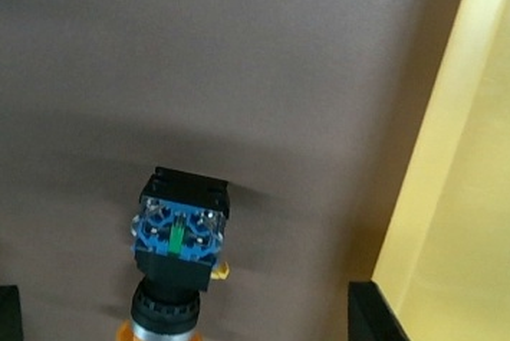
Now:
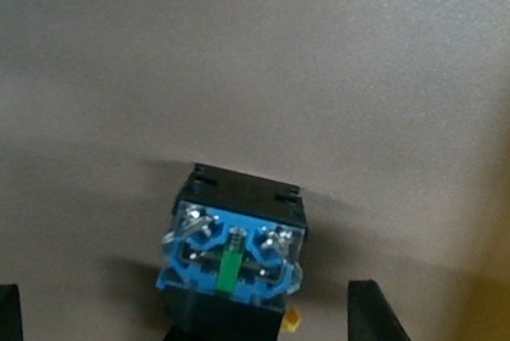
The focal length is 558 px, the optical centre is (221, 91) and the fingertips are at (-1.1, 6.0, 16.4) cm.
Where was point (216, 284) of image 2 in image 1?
[168, 248]
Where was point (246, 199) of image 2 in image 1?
[187, 191]
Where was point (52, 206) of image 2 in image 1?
[59, 198]
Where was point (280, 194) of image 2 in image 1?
[211, 187]
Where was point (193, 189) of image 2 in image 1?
[152, 186]
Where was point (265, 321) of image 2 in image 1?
[200, 271]
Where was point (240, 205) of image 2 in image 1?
[182, 197]
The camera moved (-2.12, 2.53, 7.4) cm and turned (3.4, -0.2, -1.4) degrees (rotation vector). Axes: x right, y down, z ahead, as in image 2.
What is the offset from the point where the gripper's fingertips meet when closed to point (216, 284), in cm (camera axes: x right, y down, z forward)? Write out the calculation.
In image 1: (168, 248)
Lens distortion: small
With the camera's turn undone = (168, 248) rotated by (-3.4, 0.2, 1.4) degrees = (165, 283)
Parallax in x = 165 − 216 = -51 px
Pixels from centre = 165 − 221 = -56 px
Depth = (focal length × move right − pixels from centre × move ahead) ÷ parallax = (558 × (-2.12) − (-56) × 7.4) ÷ (-51) = (-1182.96 − (-414.4)) ÷ (-51) = -768.56 ÷ (-51) = 15.1 cm
Right of the camera = (x − centre x) × depth ÷ focal length = (216 − 221) × 15.1 ÷ 558 = -0.1 cm
Down from the camera = (y − centre y) × depth ÷ focal length = (284 − 91) × 15.1 ÷ 558 = 5.2 cm
Offset = (right, down, depth) − fingertips = (-0.1, 5.2, 15.1) − (-1.1, 6.0, 16.4) = (1.0, -0.8, -1.3) cm
Between the fingers? yes
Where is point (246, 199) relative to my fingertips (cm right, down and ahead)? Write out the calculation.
In image 1: (187, 191)
Lens distortion: small
With the camera's turn undone = (187, 191) rotated by (-3.4, 0.2, 1.4) degrees = (186, 225)
Parallax in x = 186 − 246 = -60 px
Pixels from centre = 186 − 221 = -35 px
Depth = (focal length × move right − pixels from centre × move ahead) ÷ parallax = (558 × (-2.12) − (-35) × 7.4) ÷ (-60) = (-1182.96 − (-259)) ÷ (-60) = -923.96 ÷ (-60) = 15.4 cm
Right of the camera = (x − centre x) × depth ÷ focal length = (246 − 221) × 15.4 ÷ 558 = 0.7 cm
Down from the camera = (y − centre y) × depth ÷ focal length = (199 − 91) × 15.4 ÷ 558 = 3.0 cm
Offset = (right, down, depth) − fingertips = (0.7, 3.0, 15.4) − (-1.1, 6.0, 16.4) = (1.8, -3.0, -1.0) cm
Between the fingers? no
